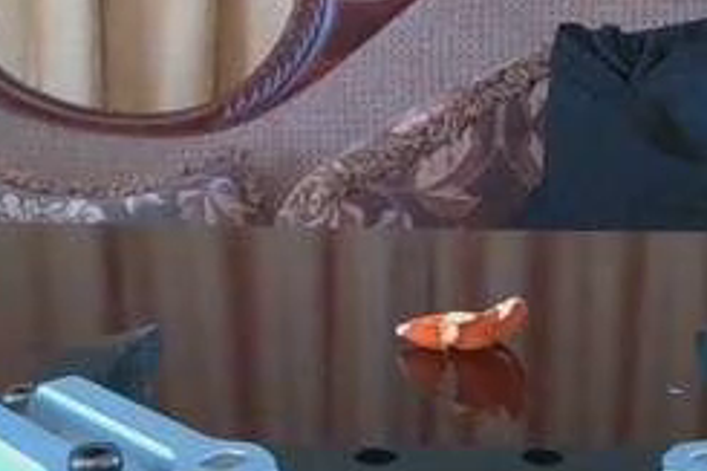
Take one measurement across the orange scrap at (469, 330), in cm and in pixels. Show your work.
Real size ~ 5.6 cm
Edge pixels: (404, 343), (526, 319)
Size in the image = sqrt((526 - 404)**2 + (343 - 319)**2) = 124 px
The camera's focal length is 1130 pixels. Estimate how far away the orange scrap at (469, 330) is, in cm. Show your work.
Distance = focal length * real size / size in the image = 1130 * 5.6 / 124 = 51.0 cm
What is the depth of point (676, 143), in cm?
121.7
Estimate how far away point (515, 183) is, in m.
1.592
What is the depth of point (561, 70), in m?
1.395
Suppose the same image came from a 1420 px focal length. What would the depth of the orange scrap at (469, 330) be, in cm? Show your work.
Distance = focal length * real size / size in the image = 1420 * 5.6 / 124 = 64.1 cm
